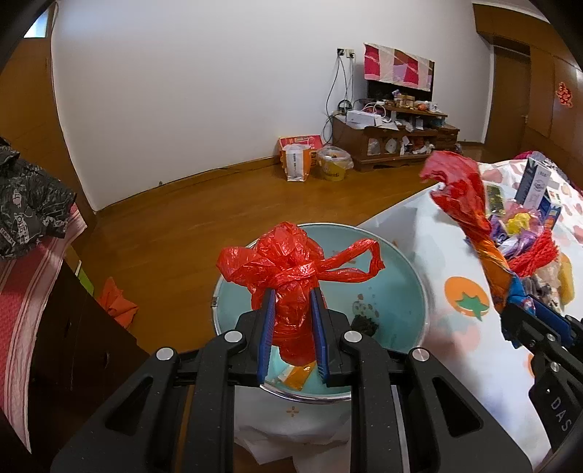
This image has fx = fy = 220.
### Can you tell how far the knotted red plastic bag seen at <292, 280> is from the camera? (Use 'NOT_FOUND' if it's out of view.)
0.123 m

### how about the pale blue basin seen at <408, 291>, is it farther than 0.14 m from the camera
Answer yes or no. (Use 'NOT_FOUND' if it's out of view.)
Yes

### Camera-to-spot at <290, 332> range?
0.112 m

